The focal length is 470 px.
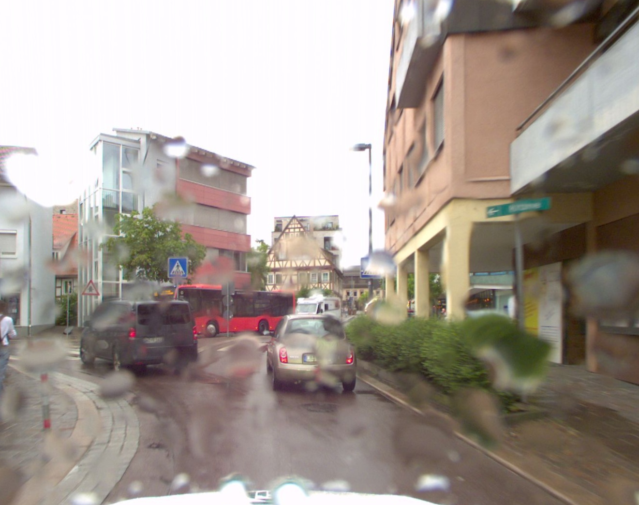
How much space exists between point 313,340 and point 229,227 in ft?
91.2

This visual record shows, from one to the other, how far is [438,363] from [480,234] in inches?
204

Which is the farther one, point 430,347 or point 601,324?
point 601,324

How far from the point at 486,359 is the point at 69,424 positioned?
5.44 m

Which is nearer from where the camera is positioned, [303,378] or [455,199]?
[303,378]

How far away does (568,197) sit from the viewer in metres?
10.2

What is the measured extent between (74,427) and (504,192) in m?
8.81

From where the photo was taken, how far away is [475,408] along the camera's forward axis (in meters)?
6.56

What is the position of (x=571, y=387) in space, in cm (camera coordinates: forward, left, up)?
(807, -405, -223)

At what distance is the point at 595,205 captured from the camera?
10023mm

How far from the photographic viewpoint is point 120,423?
19.5 feet

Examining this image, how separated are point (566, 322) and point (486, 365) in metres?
5.56

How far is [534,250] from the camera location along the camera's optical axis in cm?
1274

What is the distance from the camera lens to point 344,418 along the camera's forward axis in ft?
27.7

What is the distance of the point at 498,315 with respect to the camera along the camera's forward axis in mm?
7324

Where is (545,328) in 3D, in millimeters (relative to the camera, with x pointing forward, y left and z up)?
(12087, -5390, -1908)

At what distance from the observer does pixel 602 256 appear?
9.72 metres

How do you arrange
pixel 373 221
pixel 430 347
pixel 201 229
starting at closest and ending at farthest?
pixel 430 347, pixel 373 221, pixel 201 229

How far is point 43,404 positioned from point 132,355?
5593 mm

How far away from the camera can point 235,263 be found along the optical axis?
37.5 m

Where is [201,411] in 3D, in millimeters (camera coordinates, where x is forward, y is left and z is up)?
(6727, 1817, -2391)

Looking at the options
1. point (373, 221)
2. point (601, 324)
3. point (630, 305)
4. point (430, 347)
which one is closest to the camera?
point (430, 347)

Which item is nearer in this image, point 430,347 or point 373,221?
point 430,347
